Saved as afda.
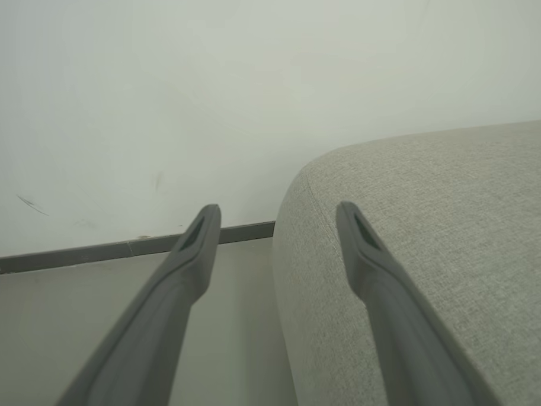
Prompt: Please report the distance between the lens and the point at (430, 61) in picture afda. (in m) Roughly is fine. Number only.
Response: 0.56

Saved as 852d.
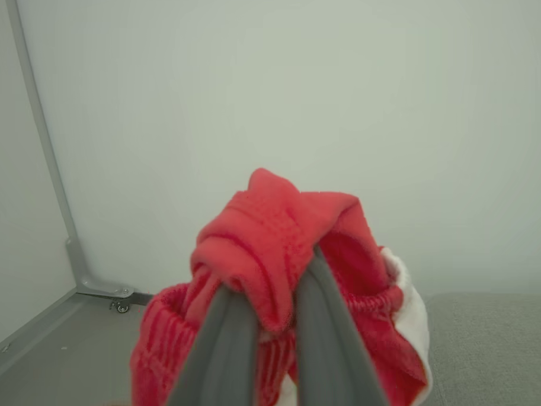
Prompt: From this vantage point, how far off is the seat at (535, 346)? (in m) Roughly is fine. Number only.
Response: 0.32

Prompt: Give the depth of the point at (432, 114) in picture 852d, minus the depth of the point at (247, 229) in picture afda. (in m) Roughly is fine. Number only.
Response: -0.12

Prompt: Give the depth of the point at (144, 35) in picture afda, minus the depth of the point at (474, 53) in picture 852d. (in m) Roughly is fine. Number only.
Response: -0.07

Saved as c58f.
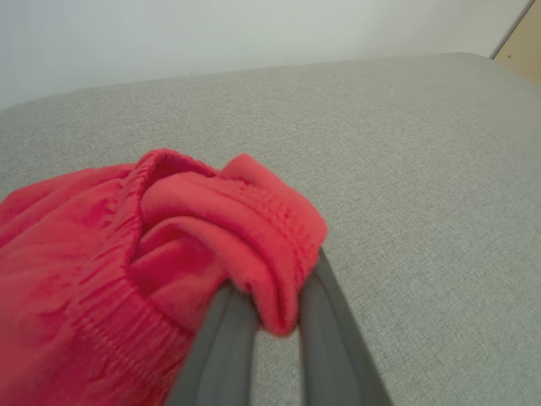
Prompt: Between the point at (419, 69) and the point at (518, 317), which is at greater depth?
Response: point at (419, 69)

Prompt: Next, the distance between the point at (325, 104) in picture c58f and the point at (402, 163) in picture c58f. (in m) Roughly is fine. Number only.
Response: 0.12

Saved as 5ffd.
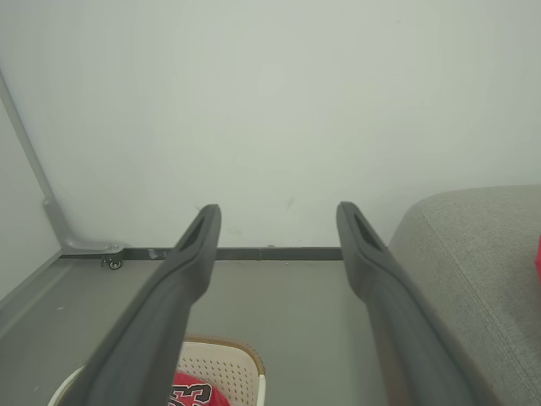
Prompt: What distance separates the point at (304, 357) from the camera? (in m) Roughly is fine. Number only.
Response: 0.63

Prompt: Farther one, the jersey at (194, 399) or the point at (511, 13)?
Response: point at (511, 13)

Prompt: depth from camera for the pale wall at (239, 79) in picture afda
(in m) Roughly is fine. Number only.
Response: 0.53

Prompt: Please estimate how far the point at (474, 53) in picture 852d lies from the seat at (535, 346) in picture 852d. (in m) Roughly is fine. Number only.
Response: 0.50

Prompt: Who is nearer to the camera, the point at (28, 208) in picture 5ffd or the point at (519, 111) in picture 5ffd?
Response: point at (519, 111) in picture 5ffd

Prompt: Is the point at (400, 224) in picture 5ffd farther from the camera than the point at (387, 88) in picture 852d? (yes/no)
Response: no

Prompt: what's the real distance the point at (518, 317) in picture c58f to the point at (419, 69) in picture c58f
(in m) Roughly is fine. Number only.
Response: 0.42

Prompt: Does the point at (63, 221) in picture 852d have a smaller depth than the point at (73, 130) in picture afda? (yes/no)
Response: no

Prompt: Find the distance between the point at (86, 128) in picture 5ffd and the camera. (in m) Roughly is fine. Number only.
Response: 0.83

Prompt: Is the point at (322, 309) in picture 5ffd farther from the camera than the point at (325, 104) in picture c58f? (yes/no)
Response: yes

